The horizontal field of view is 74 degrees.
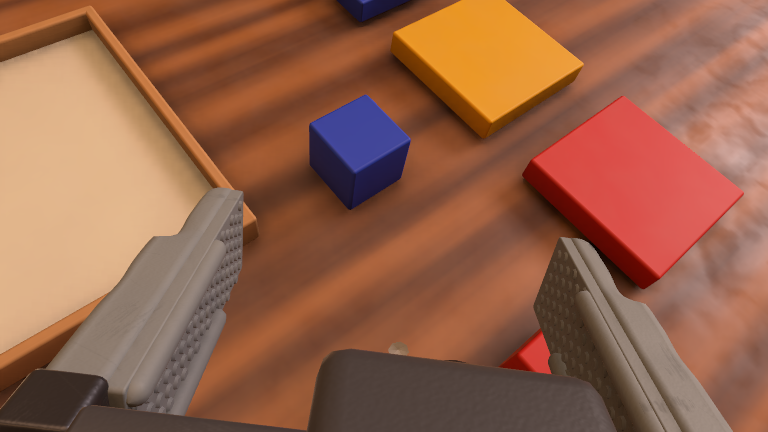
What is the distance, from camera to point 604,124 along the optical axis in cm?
35.0

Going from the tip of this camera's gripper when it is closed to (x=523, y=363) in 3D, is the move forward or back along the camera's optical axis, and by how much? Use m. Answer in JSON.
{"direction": "forward", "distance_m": 0.082}

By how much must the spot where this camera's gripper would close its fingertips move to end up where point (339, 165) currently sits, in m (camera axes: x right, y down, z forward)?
(-0.030, -0.040, 0.133)

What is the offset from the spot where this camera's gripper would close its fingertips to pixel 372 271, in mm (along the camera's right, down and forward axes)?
(-11, 22, 141)

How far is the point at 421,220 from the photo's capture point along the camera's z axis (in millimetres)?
320

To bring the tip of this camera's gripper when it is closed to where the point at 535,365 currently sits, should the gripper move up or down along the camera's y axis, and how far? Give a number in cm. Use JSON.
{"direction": "down", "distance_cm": 5.9}

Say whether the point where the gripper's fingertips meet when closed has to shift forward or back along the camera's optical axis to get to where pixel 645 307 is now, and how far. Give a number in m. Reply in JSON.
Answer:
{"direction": "back", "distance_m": 0.032}

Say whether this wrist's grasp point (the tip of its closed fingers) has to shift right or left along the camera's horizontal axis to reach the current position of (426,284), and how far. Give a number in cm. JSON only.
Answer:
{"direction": "right", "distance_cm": 2.1}

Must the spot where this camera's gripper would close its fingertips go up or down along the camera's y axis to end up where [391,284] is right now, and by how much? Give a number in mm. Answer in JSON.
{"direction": "down", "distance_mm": 29}

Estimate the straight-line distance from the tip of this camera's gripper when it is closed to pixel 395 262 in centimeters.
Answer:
14.6

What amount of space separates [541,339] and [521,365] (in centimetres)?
1.6

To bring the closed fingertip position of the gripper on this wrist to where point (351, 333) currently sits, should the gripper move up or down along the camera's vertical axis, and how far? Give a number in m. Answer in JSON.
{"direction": "down", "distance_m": 0.054}

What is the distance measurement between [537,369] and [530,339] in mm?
23

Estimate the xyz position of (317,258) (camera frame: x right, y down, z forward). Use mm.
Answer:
(-39, 25, 298)

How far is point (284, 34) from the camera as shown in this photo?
38.9 cm

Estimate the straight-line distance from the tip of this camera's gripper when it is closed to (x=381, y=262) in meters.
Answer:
0.145

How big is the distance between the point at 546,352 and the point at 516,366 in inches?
0.63

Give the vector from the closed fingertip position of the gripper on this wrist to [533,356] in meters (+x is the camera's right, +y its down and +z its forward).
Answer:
(0.067, 0.056, 0.083)

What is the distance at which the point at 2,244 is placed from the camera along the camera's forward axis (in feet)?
0.891

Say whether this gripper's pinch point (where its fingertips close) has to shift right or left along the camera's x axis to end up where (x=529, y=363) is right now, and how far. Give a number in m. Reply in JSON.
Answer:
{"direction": "right", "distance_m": 0.065}
